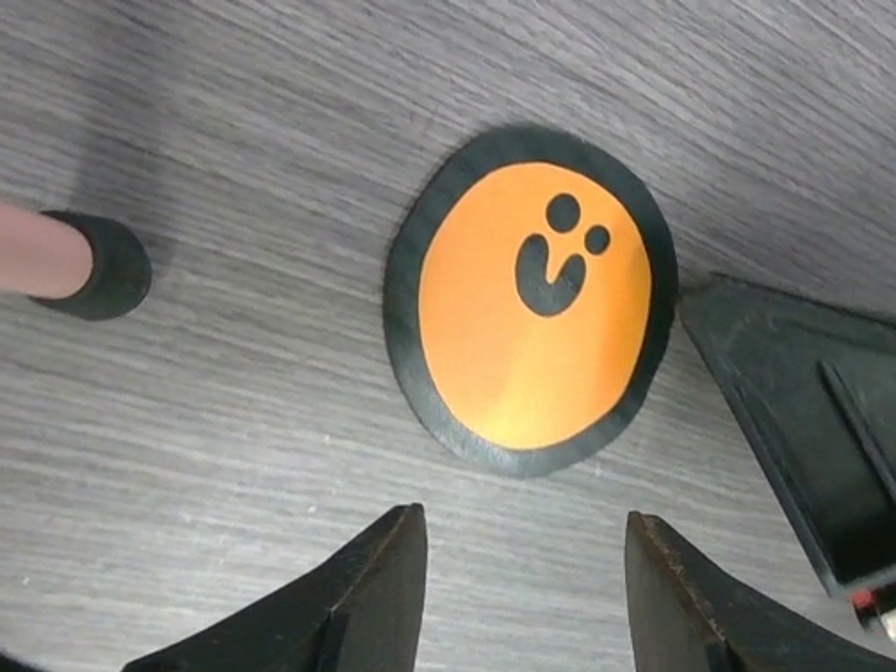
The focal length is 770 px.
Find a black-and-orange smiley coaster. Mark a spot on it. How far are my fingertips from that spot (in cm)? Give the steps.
Where the fingertips would meet: pixel (519, 524), depth ≈ 14.9 cm
Black-and-orange smiley coaster: pixel (533, 262), depth ≈ 19.5 cm
Ahead = object depth − fingertip depth = 19.5 − 14.9 = 4.6 cm
Right of the fingertips ≈ 0.3 cm
Down from the fingertips ≈ -6.1 cm
Distance = √(ahead² + right² + down²) = √(4.6² + 0.3² + (-6.1)²) = 7.6 cm
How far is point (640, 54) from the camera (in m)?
0.189
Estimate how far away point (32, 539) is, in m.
0.172
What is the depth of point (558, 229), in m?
0.195
